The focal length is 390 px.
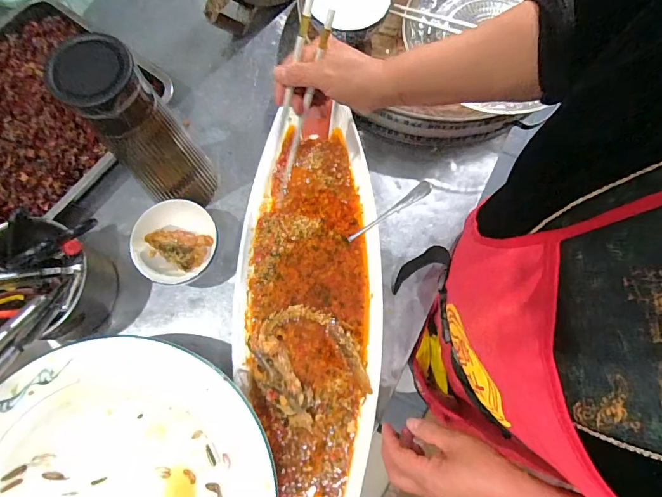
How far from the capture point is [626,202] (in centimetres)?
20.1

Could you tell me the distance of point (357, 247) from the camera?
0.584 m

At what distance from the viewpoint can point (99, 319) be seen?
0.568 metres

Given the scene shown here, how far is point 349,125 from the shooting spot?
24.88 inches

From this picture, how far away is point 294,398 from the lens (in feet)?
1.668

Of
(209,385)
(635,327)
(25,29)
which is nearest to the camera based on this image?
(635,327)

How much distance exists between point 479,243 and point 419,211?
292 millimetres

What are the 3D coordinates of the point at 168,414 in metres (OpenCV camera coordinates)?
(-0.213, 0.217, 0.515)

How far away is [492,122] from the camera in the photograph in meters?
0.602

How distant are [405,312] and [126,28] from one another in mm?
701

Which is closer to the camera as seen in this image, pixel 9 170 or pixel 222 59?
pixel 9 170

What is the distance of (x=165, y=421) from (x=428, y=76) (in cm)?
53.0

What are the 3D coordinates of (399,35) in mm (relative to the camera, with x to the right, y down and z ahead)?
(108, -335, 621)

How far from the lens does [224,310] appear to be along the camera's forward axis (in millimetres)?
590

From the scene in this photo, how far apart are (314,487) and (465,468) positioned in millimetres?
212

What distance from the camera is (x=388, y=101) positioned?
44.0cm

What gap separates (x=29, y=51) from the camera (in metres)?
0.643

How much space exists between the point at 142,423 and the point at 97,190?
35.6 centimetres

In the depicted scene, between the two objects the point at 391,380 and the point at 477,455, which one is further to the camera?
the point at 391,380

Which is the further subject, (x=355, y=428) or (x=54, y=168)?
(x=54, y=168)

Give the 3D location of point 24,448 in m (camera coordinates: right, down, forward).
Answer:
(-0.370, 0.241, 0.476)

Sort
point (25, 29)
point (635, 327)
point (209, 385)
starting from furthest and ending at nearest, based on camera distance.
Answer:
point (25, 29) → point (209, 385) → point (635, 327)

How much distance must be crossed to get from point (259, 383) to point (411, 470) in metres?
0.218
